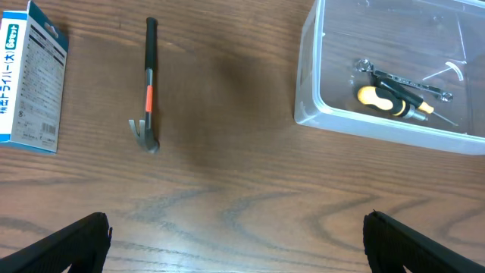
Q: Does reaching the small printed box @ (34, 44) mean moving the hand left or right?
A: left
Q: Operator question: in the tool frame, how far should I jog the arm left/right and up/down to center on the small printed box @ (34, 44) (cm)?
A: left: 21.7; up: 4.7
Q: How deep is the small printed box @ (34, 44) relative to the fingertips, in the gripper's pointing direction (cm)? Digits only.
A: 19.8
